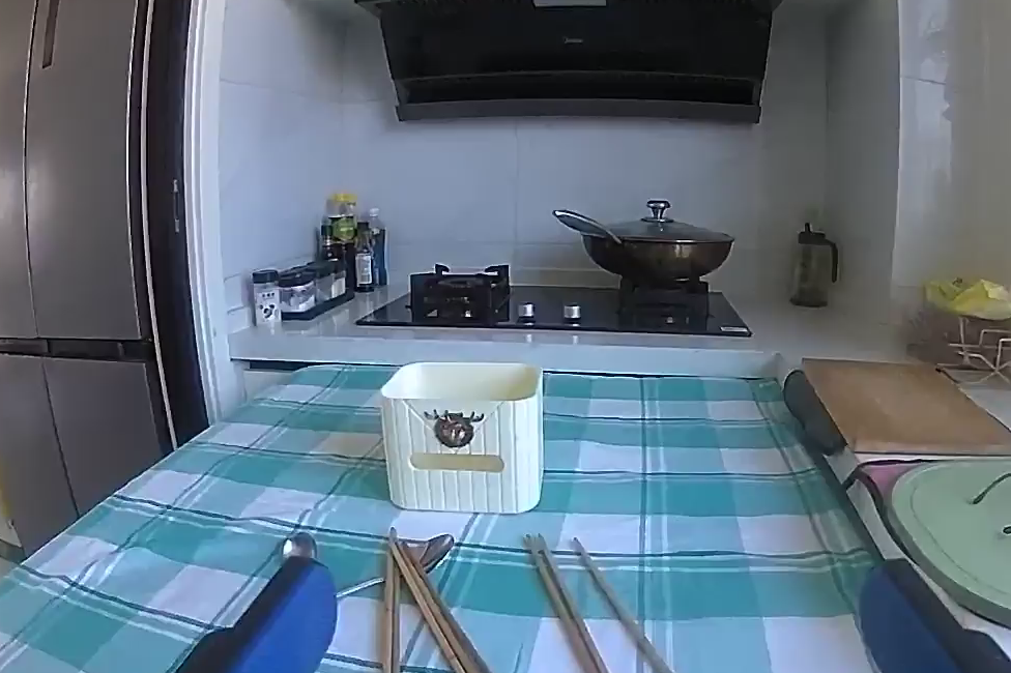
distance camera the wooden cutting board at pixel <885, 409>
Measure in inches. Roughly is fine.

29

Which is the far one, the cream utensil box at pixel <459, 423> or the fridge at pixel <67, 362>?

fridge

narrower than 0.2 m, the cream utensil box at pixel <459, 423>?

yes

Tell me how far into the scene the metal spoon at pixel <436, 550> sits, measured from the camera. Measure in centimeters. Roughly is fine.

56

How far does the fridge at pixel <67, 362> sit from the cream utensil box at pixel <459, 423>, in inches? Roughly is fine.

47

